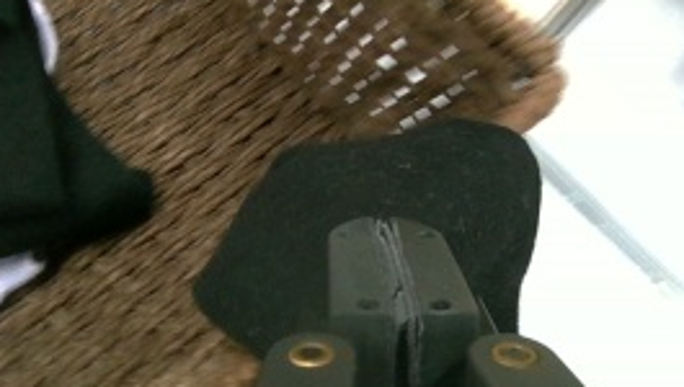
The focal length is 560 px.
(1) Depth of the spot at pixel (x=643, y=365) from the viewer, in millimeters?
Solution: Roughly 272 millimeters from the viewpoint.
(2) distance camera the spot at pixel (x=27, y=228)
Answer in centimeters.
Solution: 17.7 centimeters or so.
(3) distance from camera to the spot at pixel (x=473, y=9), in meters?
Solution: Somewhere near 0.154 meters.
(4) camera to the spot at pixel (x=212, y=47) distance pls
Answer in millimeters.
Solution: About 253 millimeters.
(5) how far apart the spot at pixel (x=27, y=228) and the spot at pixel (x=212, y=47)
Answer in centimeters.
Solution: ~11.6 centimeters
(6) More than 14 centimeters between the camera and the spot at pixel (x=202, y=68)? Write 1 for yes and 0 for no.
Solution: 1
